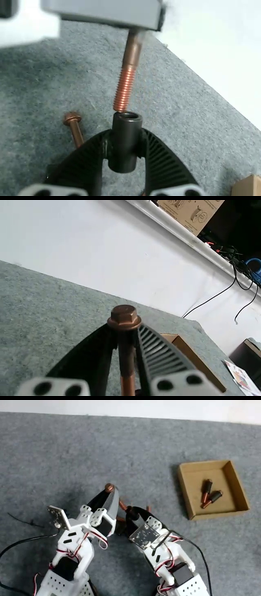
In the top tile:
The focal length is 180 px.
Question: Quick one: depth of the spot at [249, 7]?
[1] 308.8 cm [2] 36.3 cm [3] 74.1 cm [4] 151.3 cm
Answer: [2] 36.3 cm

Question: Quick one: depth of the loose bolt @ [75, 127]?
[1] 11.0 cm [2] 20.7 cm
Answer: [2] 20.7 cm

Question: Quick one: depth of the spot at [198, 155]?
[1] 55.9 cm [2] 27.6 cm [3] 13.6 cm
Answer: [2] 27.6 cm

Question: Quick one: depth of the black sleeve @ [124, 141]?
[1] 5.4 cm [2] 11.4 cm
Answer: [2] 11.4 cm

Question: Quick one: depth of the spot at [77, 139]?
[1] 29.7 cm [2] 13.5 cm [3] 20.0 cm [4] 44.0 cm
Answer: [3] 20.0 cm

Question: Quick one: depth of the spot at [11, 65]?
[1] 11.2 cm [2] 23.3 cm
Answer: [2] 23.3 cm

